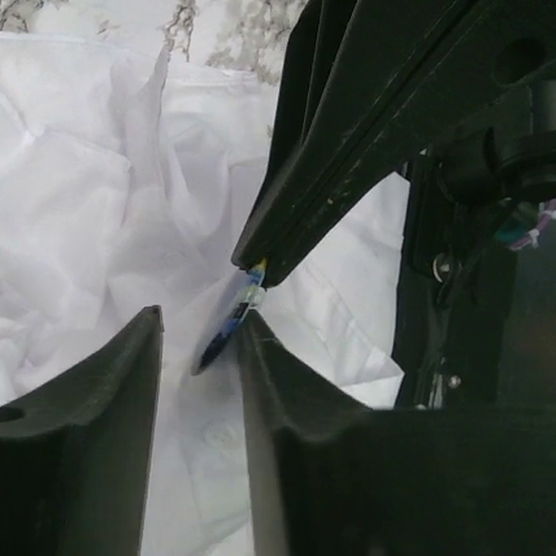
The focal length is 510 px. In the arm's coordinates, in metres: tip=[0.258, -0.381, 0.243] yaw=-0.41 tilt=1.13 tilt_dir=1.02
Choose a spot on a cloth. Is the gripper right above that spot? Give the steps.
Cloth: at (63, 185)
Spot straight below the gripper: (198, 319)
Gap right in the image ~ -0.046 m
Gap up in the image ~ 0.100 m
Image right, in the arm's axes = (cos(yaw), sin(yaw)) = (cos(-0.41), sin(-0.41)) = (0.917, -0.399)
Image up, in the arm's axes = (-sin(yaw), cos(yaw)) = (0.399, 0.917)
Move = gap right * image right + gap up * image up = -0.046 * (0.917, -0.399) + 0.100 * (0.399, 0.917) = (-0.002, 0.110) m
Goal = tip + move = (0.258, -0.381) + (-0.002, 0.110) = (0.256, -0.271) m
Length of the move = sqrt((-0.002)**2 + 0.110**2) = 0.110 m
Lined up (within 0.02 m)? 0.110 >= 0.02, so no
